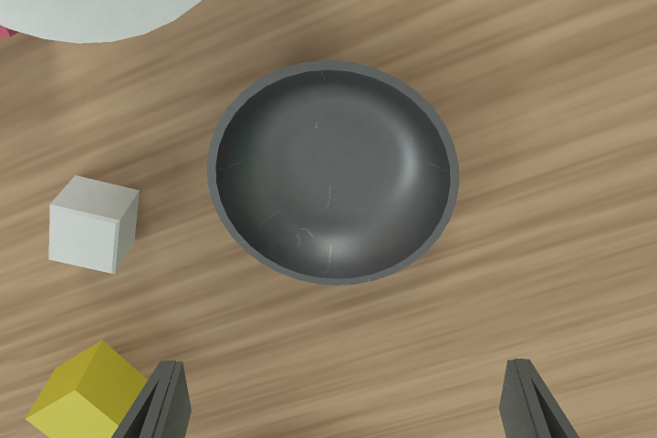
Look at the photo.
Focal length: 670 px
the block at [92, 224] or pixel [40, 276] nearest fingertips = the block at [92, 224]
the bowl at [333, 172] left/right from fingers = left: 0.5 cm
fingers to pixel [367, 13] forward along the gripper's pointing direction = 12.9 cm
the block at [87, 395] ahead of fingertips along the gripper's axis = 10.2 cm
